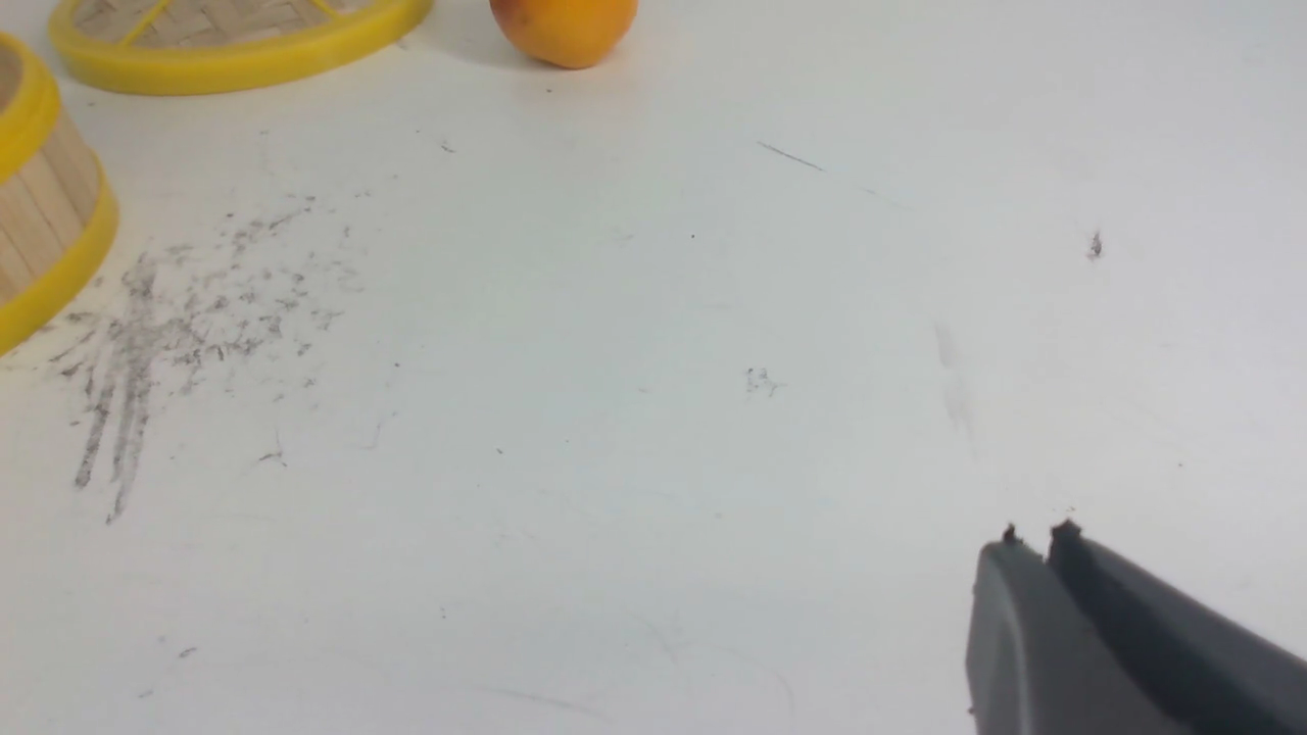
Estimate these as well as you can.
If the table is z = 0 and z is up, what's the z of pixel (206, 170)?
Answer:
Pixel (206, 170) is 0 cm above the table.
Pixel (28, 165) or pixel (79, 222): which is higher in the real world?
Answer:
Of pixel (28, 165) and pixel (79, 222), pixel (28, 165) is higher.
